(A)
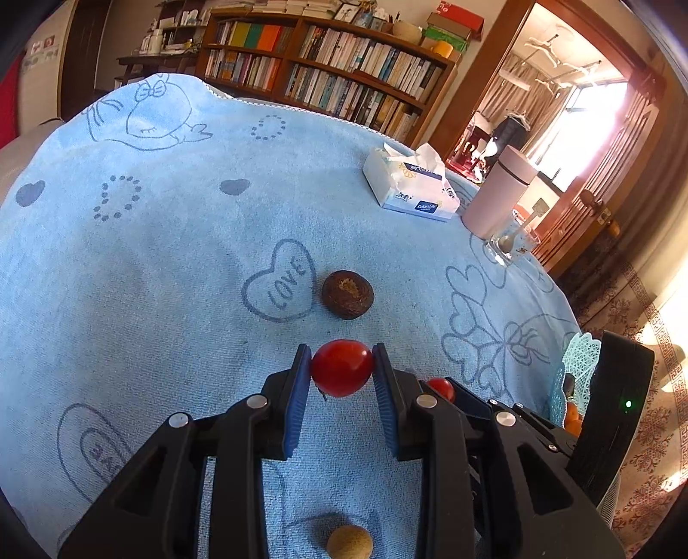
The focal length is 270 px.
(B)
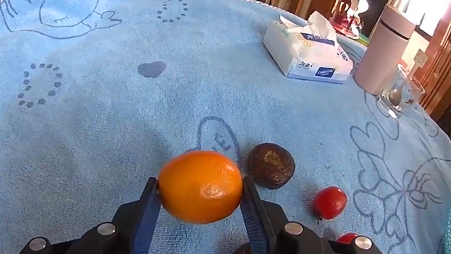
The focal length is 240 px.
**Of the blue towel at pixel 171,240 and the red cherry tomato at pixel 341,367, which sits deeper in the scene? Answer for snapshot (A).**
That's the blue towel.

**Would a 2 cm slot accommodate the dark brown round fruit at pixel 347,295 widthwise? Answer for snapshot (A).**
nope

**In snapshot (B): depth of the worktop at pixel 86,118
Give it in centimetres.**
The worktop at pixel 86,118 sits about 19.4 cm away.

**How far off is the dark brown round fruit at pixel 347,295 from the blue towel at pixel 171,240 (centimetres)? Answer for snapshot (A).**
Around 14.7 cm.

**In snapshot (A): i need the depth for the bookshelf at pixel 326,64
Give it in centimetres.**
101.1 cm.

